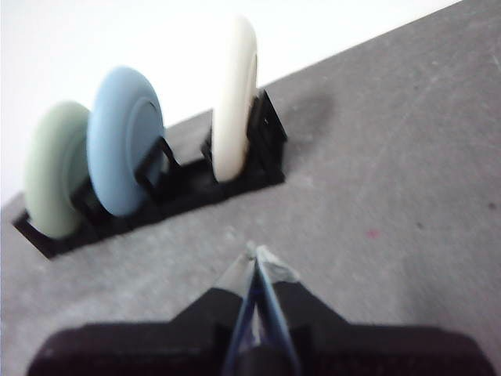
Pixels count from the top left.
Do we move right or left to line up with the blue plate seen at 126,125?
Left

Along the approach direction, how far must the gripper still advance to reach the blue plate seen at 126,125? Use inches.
11.6 inches

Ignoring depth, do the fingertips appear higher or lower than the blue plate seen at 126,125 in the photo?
Lower

